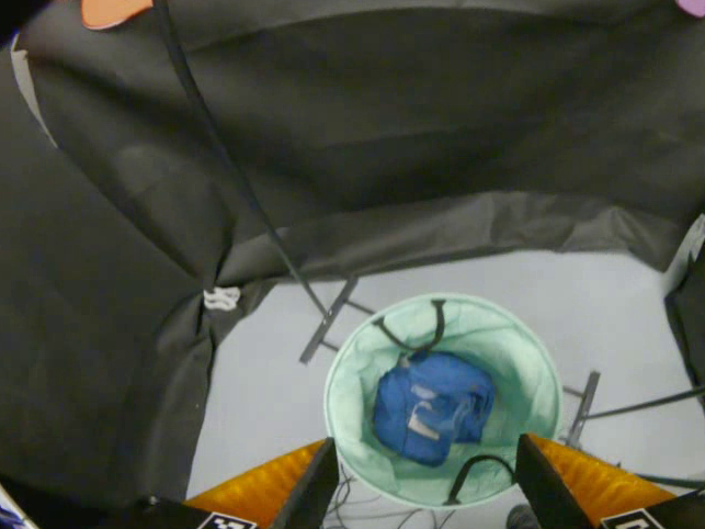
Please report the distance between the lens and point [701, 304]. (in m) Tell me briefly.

The camera sees point [701, 304] at a depth of 0.584 m.

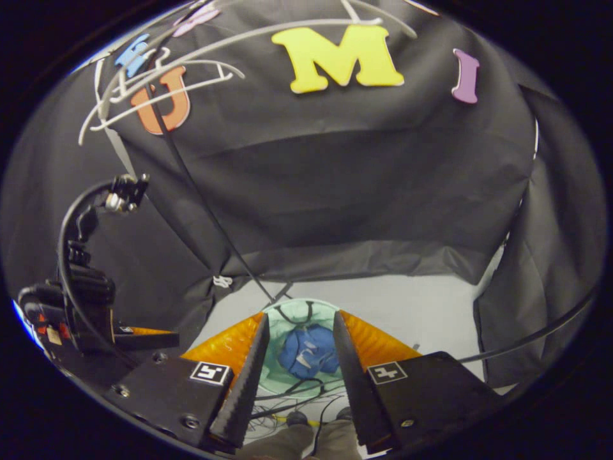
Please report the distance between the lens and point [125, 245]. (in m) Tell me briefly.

The camera sees point [125, 245] at a depth of 0.684 m.

